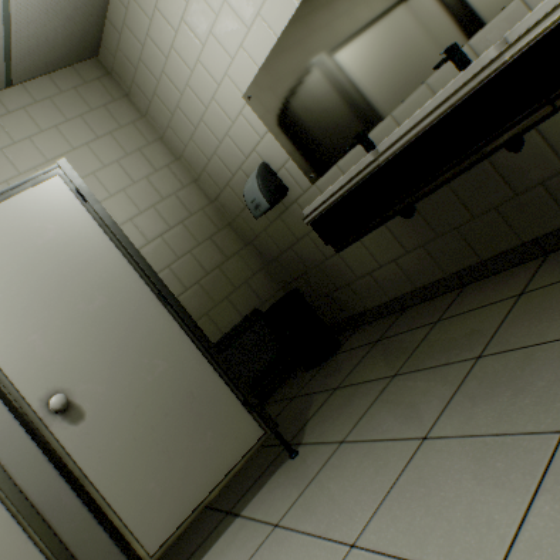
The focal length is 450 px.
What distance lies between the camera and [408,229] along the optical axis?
306 centimetres

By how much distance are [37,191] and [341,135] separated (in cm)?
184

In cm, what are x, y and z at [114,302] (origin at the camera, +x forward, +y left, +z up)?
(216, 83, -11)

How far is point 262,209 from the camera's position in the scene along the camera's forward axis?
343 centimetres

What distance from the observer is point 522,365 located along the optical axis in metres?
1.81

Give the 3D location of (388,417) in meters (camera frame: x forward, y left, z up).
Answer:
(2.11, -0.47, -0.62)

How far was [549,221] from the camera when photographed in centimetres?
254

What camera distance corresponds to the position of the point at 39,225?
210 centimetres

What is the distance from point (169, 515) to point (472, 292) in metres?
2.07

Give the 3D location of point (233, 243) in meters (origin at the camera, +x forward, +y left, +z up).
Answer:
(4.08, 0.44, 0.32)

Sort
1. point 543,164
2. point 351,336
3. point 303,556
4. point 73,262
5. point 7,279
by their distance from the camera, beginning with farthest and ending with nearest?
point 351,336 > point 543,164 > point 73,262 > point 7,279 > point 303,556

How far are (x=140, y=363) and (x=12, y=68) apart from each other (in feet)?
9.07

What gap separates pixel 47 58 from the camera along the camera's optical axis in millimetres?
3555

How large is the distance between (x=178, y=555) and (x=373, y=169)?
215 centimetres

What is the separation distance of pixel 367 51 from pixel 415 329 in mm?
1597

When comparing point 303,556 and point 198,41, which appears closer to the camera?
point 303,556

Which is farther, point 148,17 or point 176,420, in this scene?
point 148,17

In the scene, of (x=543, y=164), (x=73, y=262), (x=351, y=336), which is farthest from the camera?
(x=351, y=336)

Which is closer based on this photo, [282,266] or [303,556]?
[303,556]

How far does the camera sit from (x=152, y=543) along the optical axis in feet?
6.17

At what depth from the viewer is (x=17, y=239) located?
202 cm

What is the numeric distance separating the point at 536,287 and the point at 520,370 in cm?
69

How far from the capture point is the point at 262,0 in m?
2.81
